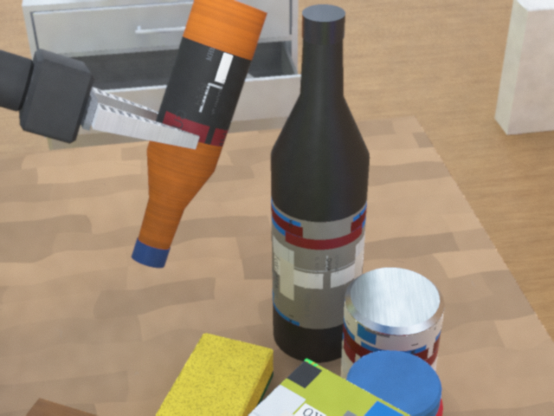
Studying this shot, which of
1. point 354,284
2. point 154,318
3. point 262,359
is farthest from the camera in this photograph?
point 154,318

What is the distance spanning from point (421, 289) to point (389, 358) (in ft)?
0.245

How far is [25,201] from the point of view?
3.070 ft

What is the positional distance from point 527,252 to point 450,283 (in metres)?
1.599

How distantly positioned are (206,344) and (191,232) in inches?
7.82

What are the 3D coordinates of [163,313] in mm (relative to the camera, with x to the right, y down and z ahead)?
(-104, 96, 790)

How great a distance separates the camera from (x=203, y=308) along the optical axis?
0.795 metres

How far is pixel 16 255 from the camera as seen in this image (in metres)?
0.860

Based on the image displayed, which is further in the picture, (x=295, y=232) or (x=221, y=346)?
(x=221, y=346)

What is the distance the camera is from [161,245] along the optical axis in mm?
728

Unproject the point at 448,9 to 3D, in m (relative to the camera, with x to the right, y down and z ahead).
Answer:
(0.733, -0.843, 3.675)

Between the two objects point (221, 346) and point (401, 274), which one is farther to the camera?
point (221, 346)

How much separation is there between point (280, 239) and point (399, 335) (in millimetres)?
126

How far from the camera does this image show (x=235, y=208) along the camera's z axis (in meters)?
0.922

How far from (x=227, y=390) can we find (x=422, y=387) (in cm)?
16.9

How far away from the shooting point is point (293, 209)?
0.651 metres

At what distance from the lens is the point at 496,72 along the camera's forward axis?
3.200m

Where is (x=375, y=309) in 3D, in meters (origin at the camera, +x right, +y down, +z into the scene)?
(0.072, 0.074, 0.629)

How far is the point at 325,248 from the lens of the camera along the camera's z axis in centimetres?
66.5

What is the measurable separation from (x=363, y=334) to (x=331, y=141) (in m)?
0.142

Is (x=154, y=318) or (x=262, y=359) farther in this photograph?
(x=154, y=318)

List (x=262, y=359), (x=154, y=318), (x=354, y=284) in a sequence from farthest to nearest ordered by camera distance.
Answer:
(x=154, y=318) > (x=262, y=359) > (x=354, y=284)

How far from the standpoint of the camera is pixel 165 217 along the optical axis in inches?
28.39
